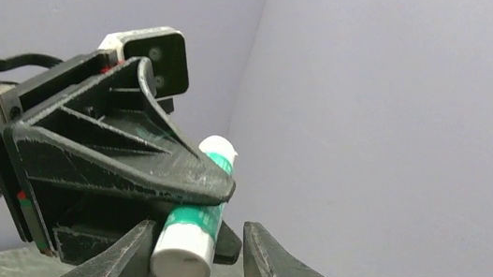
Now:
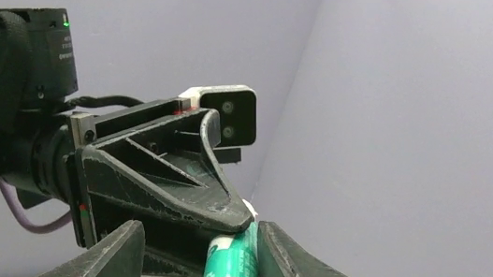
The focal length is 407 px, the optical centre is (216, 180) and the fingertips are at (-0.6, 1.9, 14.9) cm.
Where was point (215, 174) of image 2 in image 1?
[174, 136]
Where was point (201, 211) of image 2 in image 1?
[179, 184]
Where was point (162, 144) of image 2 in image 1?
[99, 107]
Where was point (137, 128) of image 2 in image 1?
[69, 92]
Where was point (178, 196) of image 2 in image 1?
[144, 170]
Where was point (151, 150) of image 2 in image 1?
[92, 117]
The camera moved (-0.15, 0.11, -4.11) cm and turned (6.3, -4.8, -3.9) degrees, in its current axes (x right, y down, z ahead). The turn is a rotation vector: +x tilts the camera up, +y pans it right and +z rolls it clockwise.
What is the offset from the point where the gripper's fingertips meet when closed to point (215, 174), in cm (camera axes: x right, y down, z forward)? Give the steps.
Same point in image 1: (174, 136)
Lens distortion: small
With the camera's turn undone = (174, 136) rotated by (-6.3, 4.8, 3.9) degrees = (210, 179)
Parallax in x = 210 - 215 = -5 px, too small to triangulate
Depth by eye ≈ 19.2 cm
Right of the camera = (x - centre x) · depth / focal length = (215 - 216) · 19.2 / 407 = 0.0 cm
Down from the camera = (y - centre y) · depth / focal length = (174 - 180) · 19.2 / 407 = -0.3 cm
Offset = (right, down, depth) - fingertips = (0.0, -0.3, 19.2) - (-0.6, 1.9, 14.9) = (0.6, -2.2, 4.3) cm
Between the fingers? no
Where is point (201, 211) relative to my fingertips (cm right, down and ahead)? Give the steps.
Same point in image 1: (179, 184)
Lens distortion: small
With the camera's turn undone = (179, 184) rotated by (-6.3, 4.8, 3.9) degrees = (211, 227)
Parallax in y = 227 - 211 = 16 px
Pixels from centre = 227 - 180 = 47 px
Depth = (focal length · move down - pixels from centre · move ahead) / parallax = (407 · 0.11 - 47 · (-4.11)) / 16 = (44.77 - (-193.17)) / 16 = 237.94 / 16 = 14.9 cm
Right of the camera = (x - centre x) · depth / focal length = (201 - 216) · 14.9 / 407 = -0.5 cm
Down from the camera = (y - centre y) · depth / focal length = (211 - 180) · 14.9 / 407 = 1.1 cm
Offset = (right, down, depth) - fingertips = (-0.5, 1.1, 14.9) - (-0.6, 1.9, 14.9) = (0.1, -0.8, 0.0) cm
Between the fingers? maybe
